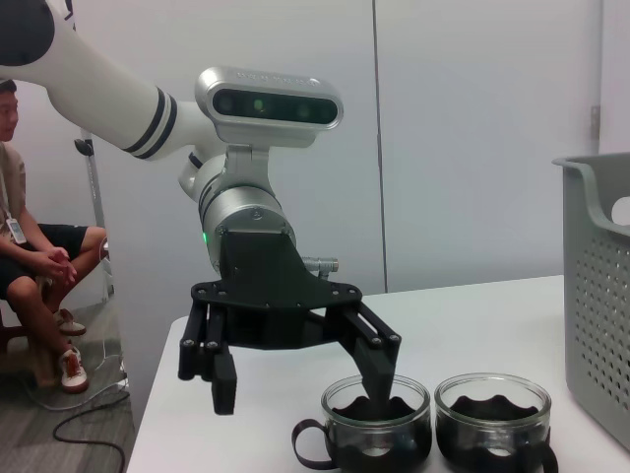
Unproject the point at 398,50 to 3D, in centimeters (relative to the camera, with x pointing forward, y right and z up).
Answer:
(81.2, 10.4, 25.4)

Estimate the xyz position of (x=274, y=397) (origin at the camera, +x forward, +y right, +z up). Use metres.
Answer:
(0.530, -0.042, -0.141)

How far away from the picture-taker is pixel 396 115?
831 millimetres

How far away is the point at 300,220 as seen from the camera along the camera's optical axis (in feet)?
2.854

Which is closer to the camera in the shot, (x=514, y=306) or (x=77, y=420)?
(x=514, y=306)

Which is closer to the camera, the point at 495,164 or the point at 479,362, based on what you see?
the point at 479,362

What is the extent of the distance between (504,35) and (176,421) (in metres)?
0.635

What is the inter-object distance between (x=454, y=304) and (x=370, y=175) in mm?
226

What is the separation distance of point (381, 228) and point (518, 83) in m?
0.271

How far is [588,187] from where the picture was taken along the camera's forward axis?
40.8cm

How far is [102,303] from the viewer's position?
3.259m

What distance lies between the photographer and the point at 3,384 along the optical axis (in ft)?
7.558

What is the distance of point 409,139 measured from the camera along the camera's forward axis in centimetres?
83.8

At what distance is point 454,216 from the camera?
861 mm

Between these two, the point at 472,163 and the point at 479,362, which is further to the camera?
the point at 472,163

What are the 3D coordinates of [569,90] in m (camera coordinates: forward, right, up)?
(0.814, 0.335, 0.200)

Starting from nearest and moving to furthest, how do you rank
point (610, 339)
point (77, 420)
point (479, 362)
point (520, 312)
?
point (610, 339) < point (479, 362) < point (520, 312) < point (77, 420)

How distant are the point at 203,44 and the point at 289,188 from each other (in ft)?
0.749

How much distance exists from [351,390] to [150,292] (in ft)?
1.779

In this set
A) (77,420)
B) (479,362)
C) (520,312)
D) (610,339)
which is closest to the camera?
(610,339)

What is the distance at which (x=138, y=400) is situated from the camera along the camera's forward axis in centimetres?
93.8

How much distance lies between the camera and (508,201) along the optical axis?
33.60 inches

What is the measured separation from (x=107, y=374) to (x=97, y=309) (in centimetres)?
91.3
